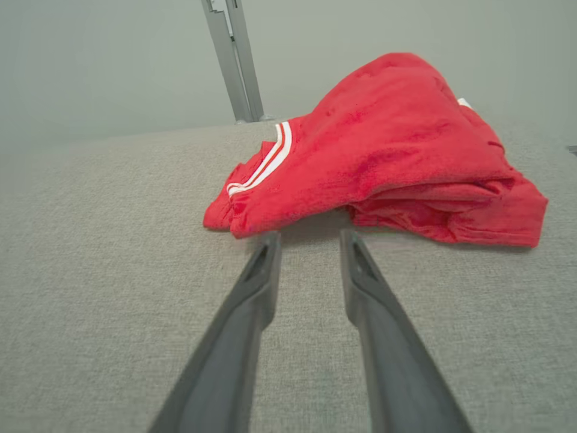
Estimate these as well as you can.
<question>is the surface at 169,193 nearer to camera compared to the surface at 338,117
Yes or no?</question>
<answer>no</answer>
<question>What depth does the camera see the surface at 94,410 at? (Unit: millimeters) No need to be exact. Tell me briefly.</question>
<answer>157 mm or so.</answer>
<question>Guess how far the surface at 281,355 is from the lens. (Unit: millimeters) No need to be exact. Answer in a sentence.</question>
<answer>That's 166 mm.</answer>
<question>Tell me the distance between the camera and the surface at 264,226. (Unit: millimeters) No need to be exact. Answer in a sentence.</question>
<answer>I'd say 198 mm.</answer>
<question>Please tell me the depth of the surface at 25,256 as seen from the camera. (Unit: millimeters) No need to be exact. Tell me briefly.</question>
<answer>Maybe 250 mm.</answer>
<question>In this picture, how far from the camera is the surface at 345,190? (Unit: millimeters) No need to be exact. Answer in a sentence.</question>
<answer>The camera is 185 mm from the surface at 345,190.</answer>
